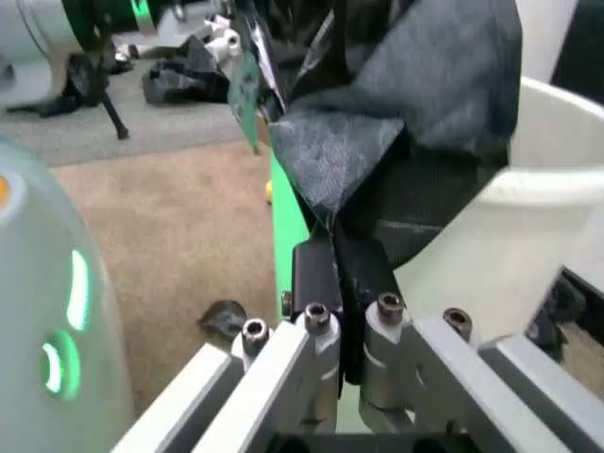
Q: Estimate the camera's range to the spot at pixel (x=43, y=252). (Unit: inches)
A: approx. 6.6 in
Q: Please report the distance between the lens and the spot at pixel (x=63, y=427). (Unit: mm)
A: approx. 156 mm
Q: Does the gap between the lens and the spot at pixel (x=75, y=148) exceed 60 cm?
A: yes
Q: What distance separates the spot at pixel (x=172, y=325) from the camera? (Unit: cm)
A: approx. 44.1 cm
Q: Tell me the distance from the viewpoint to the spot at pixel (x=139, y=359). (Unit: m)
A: approx. 0.401 m
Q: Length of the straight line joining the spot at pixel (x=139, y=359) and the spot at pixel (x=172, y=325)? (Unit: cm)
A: approx. 5.4 cm
